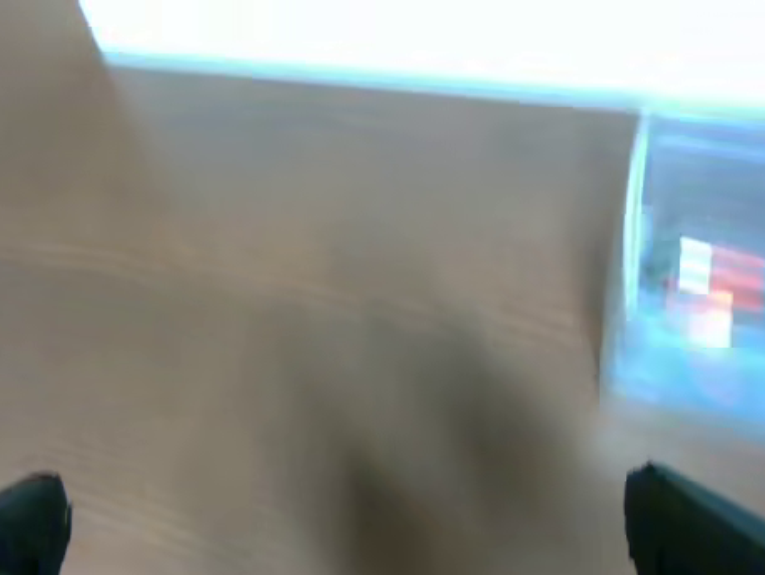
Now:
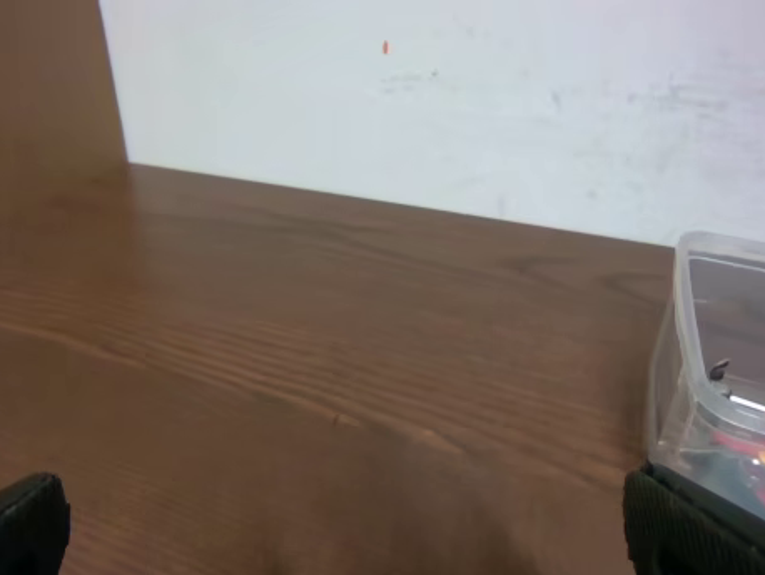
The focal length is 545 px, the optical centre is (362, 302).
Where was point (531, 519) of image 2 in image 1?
[503, 370]
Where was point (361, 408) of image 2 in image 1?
[360, 289]
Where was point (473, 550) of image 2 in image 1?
[457, 400]
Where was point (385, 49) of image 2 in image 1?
out of view
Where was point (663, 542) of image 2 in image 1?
on the gripper
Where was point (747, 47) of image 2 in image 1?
out of view
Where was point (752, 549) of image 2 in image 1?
on the gripper
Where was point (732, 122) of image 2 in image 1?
out of view
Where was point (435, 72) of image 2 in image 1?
out of view
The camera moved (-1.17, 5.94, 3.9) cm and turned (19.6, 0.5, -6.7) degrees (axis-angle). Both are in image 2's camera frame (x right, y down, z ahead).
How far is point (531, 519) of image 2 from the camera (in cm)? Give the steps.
In image 1: (503, 370)
Lens distortion: small
Without the rotation = (503, 370) rotated by (-19.6, -0.5, 6.7) degrees = (492, 594)
Parallax in y = 594 - 519 = 75 px
Pixels from centre = 594 - 302 = 292 px
Depth = (focal length · move down - pixels from centre · move ahead) / parallax = (545 · 5.94 - 292 · 3.9) / 75 = (3237.3 - 1138.8) / 75 = 2098.5 / 75 = 28.0 cm
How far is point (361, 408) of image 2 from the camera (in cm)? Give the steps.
In image 1: (360, 289)
Lens distortion: small
Without the rotation = (360, 289) rotated by (-19.6, -0.5, 6.7) degrees = (345, 481)
Parallax in y = 481 - 408 = 73 px
Pixels from centre = 481 - 302 = 179 px
Depth = (focal length · move down - pixels from centre · move ahead) / parallax = (545 · 5.94 - 179 · 3.9) / 73 = (3237.3 - 698.1) / 73 = 2539.2 / 73 = 34.8 cm
